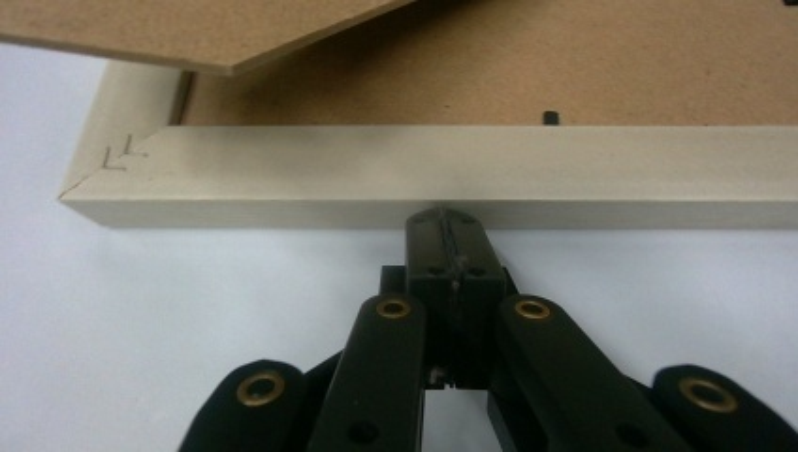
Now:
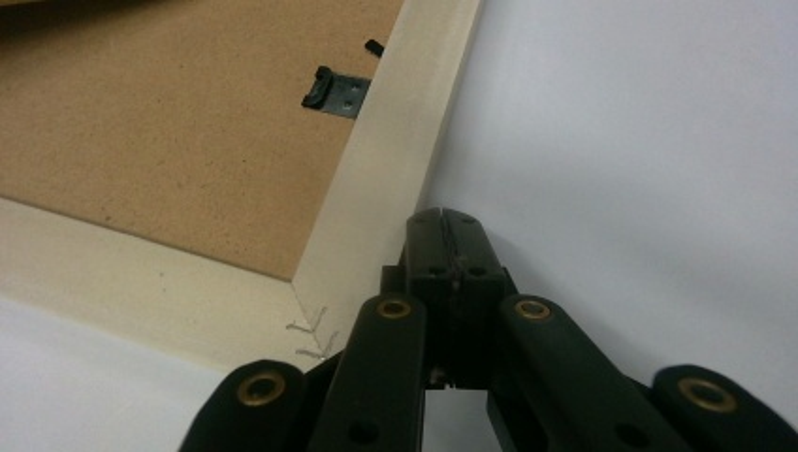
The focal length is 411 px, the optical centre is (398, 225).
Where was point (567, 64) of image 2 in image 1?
out of view
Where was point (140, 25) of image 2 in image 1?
out of view
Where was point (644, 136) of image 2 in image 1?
out of view
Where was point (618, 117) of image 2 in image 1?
out of view
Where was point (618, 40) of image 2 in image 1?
out of view
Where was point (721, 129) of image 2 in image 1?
out of view
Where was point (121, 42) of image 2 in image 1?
out of view
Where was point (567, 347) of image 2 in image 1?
on the gripper
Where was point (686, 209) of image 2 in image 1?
out of view
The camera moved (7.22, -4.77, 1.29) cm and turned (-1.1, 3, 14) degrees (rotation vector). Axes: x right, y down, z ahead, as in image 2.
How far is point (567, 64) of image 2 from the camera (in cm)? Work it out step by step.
In image 1: out of view, so can't triangulate
Depth by eye ≈ 14.0 cm
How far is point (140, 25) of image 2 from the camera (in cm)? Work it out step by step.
In image 1: out of view, so can't triangulate
Depth by eye ≈ 17.2 cm
